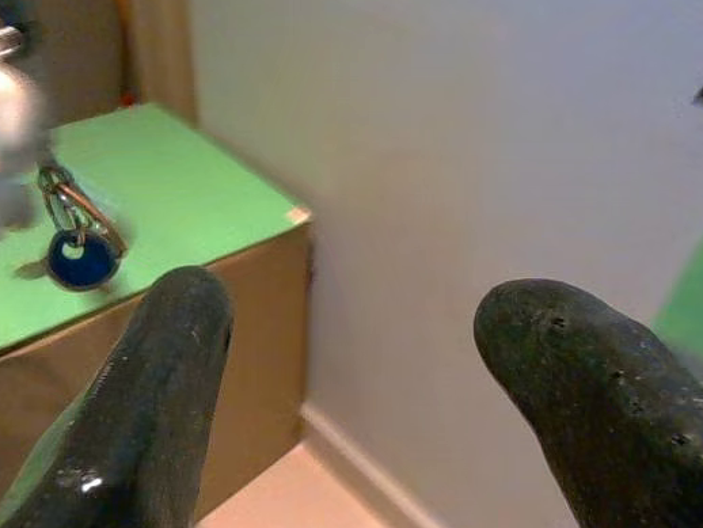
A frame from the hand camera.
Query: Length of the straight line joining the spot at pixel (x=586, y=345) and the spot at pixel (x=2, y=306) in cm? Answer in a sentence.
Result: The real-world distance between the spot at pixel (x=586, y=345) and the spot at pixel (x=2, y=306) is approximately 56.9 centimeters.
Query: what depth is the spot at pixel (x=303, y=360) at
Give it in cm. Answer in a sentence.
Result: The distance between the lens and the spot at pixel (x=303, y=360) is 80.5 centimeters.
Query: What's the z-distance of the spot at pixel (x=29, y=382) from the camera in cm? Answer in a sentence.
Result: The depth at the spot at pixel (x=29, y=382) is 49.6 centimeters.
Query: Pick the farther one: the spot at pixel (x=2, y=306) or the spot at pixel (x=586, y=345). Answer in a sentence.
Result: As for the spot at pixel (x=2, y=306) and the spot at pixel (x=586, y=345), the farther away is the spot at pixel (x=2, y=306).
